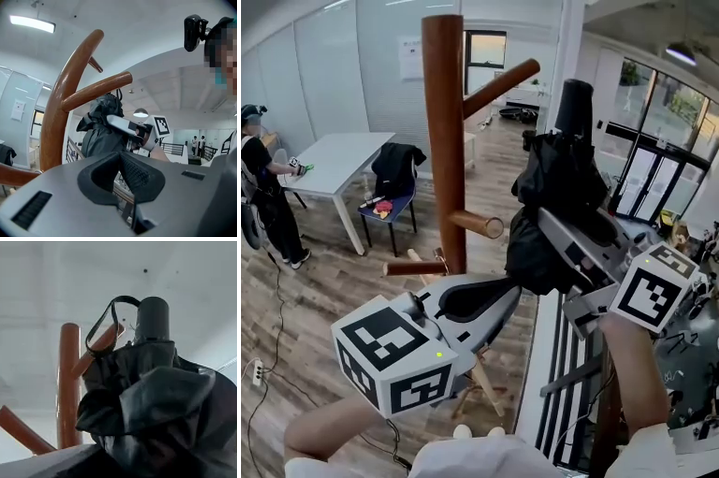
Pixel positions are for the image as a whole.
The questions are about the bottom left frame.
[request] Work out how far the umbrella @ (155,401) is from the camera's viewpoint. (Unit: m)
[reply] Somewhere near 0.083 meters.
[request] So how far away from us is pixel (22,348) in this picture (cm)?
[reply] Close to 330.1 centimeters.
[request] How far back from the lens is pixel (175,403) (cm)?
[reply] 8.2 centimeters or so.
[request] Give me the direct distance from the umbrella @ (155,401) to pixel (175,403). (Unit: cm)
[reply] ~1.1 centimeters
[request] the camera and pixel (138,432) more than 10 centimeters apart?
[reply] no
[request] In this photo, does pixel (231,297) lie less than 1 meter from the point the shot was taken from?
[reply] no
